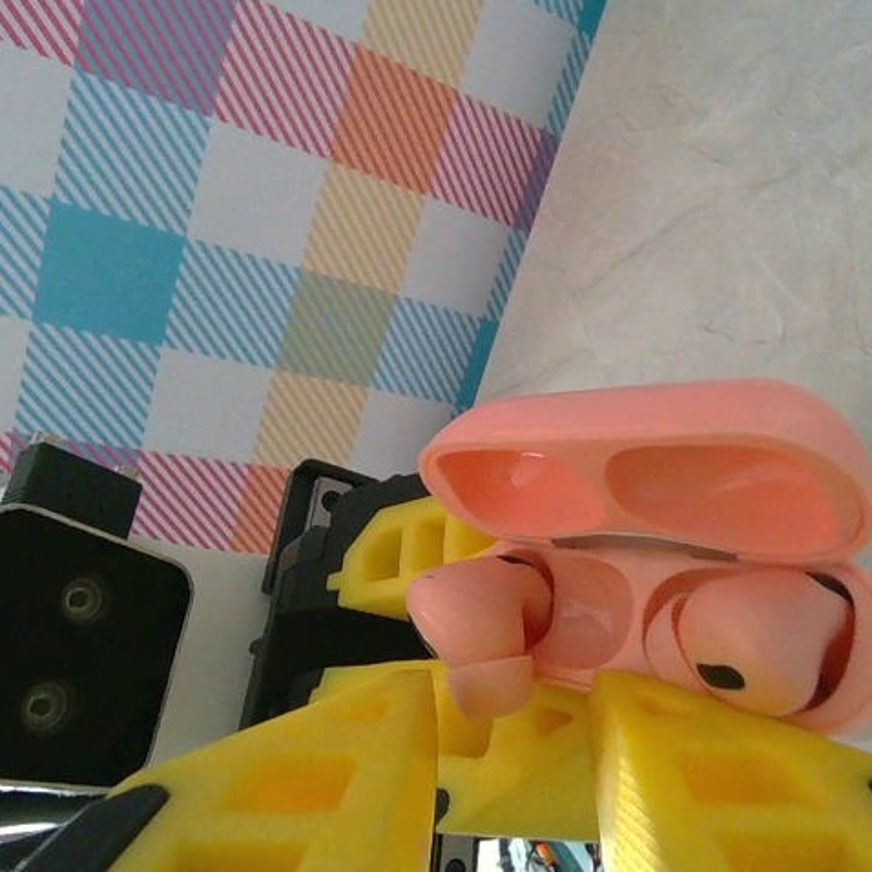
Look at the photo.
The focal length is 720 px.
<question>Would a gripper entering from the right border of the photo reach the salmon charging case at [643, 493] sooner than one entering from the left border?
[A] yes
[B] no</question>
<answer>A</answer>
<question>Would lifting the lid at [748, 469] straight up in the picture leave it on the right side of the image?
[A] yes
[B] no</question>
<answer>A</answer>
